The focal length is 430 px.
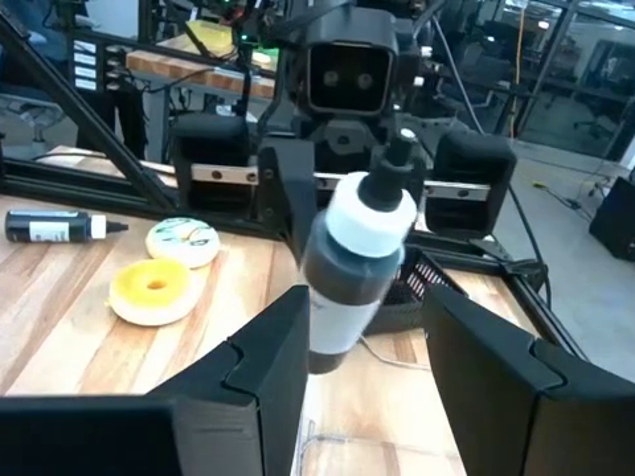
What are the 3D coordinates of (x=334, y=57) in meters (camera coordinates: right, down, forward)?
(0.008, -0.091, 0.215)

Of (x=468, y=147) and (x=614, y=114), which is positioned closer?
(x=468, y=147)

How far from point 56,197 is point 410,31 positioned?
1.709ft

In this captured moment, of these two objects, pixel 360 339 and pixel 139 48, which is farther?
pixel 139 48

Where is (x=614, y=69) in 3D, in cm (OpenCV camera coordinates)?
(329.0, -186.8, 456.3)

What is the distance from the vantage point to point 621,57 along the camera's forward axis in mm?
4510

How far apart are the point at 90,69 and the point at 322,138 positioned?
1610 mm

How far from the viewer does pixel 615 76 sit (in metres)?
4.585

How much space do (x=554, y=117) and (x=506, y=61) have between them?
1130 mm

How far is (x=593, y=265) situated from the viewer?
2768mm

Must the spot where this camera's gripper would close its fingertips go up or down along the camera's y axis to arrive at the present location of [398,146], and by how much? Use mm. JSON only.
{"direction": "up", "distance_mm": 43}

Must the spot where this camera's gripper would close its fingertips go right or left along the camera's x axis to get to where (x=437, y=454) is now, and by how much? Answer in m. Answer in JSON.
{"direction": "right", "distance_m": 0.086}

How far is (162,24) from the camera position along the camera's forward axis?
5.344 ft

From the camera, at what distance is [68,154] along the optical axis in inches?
26.48

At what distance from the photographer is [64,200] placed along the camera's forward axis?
567 mm

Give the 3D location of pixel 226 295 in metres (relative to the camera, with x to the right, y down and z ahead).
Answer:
(-0.099, 0.063, 0.481)

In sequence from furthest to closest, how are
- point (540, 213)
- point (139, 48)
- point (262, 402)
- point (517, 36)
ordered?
point (517, 36) > point (540, 213) > point (139, 48) > point (262, 402)

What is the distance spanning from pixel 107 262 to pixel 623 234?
11.117 ft

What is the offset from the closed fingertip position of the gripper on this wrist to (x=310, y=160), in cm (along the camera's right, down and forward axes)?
(-1.9, -5.7, 11.0)

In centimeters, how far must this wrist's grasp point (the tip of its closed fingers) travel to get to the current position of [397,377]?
34.4

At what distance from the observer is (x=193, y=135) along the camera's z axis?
0.233 m

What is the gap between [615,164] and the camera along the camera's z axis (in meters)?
4.834

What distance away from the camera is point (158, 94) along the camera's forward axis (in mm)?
1525

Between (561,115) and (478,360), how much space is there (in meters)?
5.683

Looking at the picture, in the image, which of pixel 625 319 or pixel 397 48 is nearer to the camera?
pixel 397 48

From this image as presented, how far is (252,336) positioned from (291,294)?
0.024 metres

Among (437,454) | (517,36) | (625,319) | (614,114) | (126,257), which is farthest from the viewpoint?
(614,114)
